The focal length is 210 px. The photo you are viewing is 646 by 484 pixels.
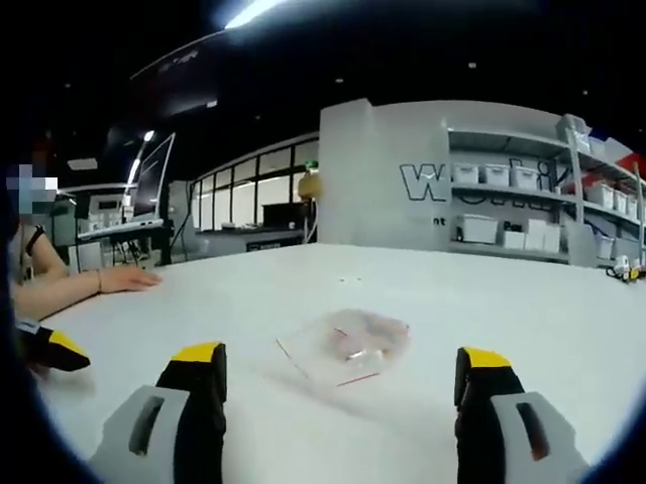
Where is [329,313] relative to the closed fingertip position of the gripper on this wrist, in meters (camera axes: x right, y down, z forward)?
(-0.018, 0.027, 0.142)

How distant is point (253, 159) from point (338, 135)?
2200mm

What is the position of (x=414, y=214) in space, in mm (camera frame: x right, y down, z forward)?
(1320, -593, 3361)

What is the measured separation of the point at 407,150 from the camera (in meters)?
3.27

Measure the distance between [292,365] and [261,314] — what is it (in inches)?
4.52

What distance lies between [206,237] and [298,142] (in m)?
2.96

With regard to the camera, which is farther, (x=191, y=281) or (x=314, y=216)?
(x=314, y=216)

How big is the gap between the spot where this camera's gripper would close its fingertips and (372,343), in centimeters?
8.2

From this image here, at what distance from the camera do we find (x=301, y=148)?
4148 mm

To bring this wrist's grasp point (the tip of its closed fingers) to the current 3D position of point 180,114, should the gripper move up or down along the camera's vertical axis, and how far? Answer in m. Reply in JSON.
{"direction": "up", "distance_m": 0.435}

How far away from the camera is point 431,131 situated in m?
3.03

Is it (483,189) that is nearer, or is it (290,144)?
(483,189)

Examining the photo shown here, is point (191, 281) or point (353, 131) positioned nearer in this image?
point (191, 281)

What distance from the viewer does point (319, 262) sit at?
59.6 centimetres

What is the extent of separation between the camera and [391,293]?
340mm

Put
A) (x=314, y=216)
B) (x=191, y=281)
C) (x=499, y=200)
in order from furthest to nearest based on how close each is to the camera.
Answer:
(x=314, y=216) > (x=499, y=200) > (x=191, y=281)

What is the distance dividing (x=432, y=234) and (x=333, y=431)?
3548mm

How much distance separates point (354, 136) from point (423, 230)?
2.12 m

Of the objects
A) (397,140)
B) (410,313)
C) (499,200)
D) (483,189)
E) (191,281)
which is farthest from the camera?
(397,140)

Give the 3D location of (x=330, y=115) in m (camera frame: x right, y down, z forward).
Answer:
(-0.091, -2.712, 3.698)

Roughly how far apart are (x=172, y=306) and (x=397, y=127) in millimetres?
4022

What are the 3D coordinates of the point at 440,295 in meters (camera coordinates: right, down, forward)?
(0.175, 0.077, 0.319)

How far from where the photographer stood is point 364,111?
3.45 m

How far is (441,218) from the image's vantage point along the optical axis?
316.3 centimetres

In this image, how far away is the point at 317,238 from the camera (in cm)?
402.5

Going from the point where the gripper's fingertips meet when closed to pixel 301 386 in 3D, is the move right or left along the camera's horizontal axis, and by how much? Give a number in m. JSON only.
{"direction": "left", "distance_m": 0.036}

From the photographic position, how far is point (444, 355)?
16.1 cm
